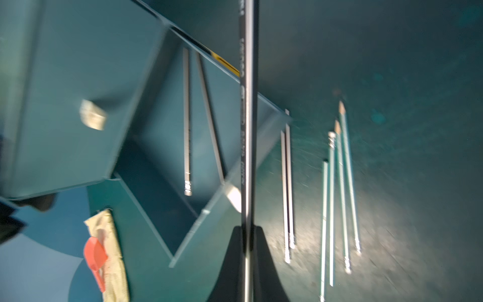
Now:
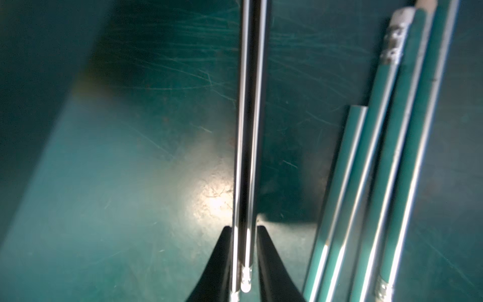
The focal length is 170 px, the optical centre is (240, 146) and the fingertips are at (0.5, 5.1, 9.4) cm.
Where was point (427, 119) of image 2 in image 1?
[348, 167]
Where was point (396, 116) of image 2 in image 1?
[338, 166]
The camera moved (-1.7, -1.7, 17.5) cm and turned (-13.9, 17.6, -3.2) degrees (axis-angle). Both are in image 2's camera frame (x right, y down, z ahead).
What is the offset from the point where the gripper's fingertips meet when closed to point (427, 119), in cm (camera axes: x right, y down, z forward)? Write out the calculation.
Same point in image 1: (348, 167)
Lens distortion: small
With the camera's turn undone = (348, 167) rotated by (13.9, -17.6, 3.2) degrees = (285, 129)
Parallax in x = 285 − 427 = -142 px
Pixels from centre = 285 − 240 = 45 px
Depth = (focal length × move right − pixels from centre × move ahead) ÷ parallax = (170 × (-1.7) − 45 × 17.5) ÷ (-142) = (-289 − 787.5) ÷ (-142) = -1076.5 ÷ (-142) = 7.6 cm
Right of the camera = (x − centre x) × depth ÷ focal length = (427 − 240) × 7.6 ÷ 170 = 8.4 cm
Down from the camera = (y − centre y) × depth ÷ focal length = (119 − 146) × 7.6 ÷ 170 = -1.2 cm
Offset = (right, down, depth) − fingertips = (8.4, -1.2, 7.6) − (0.5, 5.1, 9.4) = (7.9, -6.3, -1.8) cm
Between the fingers? no
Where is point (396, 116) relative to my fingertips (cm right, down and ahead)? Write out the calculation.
Same point in image 1: (338, 166)
Lens distortion: small
With the camera's turn undone = (338, 166) rotated by (13.9, -17.6, 3.2) degrees = (277, 128)
Parallax in x = 277 − 396 = -119 px
Pixels from centre = 277 − 240 = 37 px
Depth = (focal length × move right − pixels from centre × move ahead) ÷ parallax = (170 × (-1.7) − 37 × 17.5) ÷ (-119) = (-289 − 647.5) ÷ (-119) = -936.5 ÷ (-119) = 7.9 cm
Right of the camera = (x − centre x) × depth ÷ focal length = (396 − 240) × 7.9 ÷ 170 = 7.2 cm
Down from the camera = (y − centre y) × depth ÷ focal length = (116 − 146) × 7.9 ÷ 170 = -1.4 cm
Offset = (right, down, depth) − fingertips = (7.2, -1.4, 7.9) − (0.5, 5.1, 9.4) = (6.7, -6.5, -1.5) cm
Between the fingers? no
